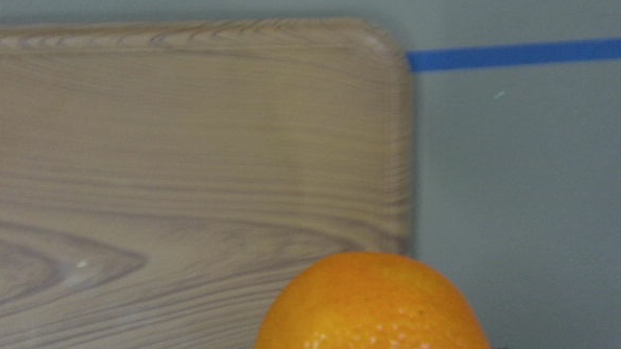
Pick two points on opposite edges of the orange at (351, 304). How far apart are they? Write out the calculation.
Actual span: about 5.4 cm
Endpoints: (272, 304), (468, 304)
Apparent span = 468 - 272 = 196 px
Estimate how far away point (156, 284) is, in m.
0.247
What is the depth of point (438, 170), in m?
0.251
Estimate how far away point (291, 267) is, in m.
0.246
